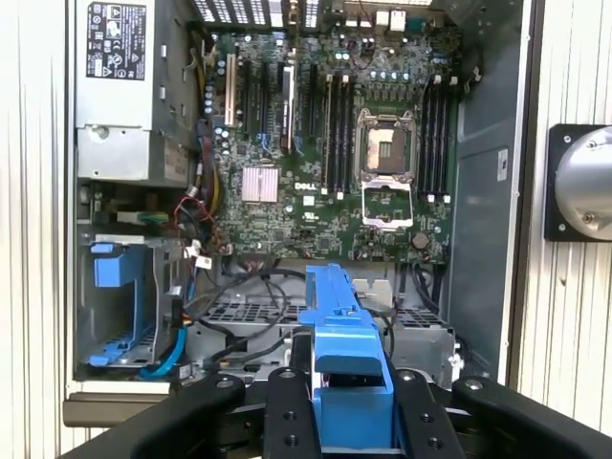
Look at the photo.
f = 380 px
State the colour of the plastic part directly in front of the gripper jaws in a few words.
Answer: Bright blue
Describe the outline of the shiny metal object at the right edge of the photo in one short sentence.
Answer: It is rounded, like a circular dome or disc.
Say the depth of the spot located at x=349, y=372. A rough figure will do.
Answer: 10 cm
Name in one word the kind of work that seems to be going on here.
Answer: Repair
